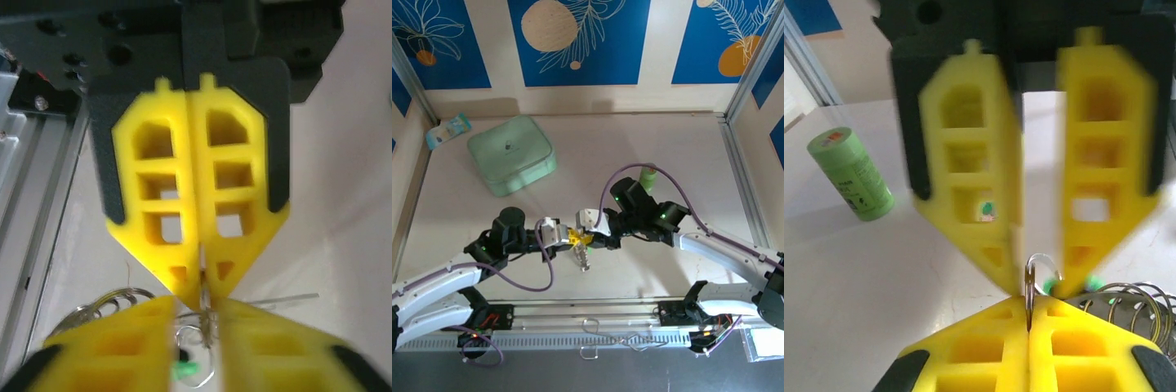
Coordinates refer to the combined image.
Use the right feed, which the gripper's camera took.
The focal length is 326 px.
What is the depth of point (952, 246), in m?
0.349
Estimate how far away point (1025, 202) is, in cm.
37.7
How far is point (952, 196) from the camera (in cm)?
8.1
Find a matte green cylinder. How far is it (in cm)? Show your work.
Pixel: (850, 173)
Opposite edges: (824, 132), (883, 215)
Size in pixels = √((883 - 824)² + (215 - 132)²) = 102 px
Real size ≈ 11.6 cm
Depth = focal length × real size / size in pixels = 326 × 11.6 / 102 = 37.1 cm
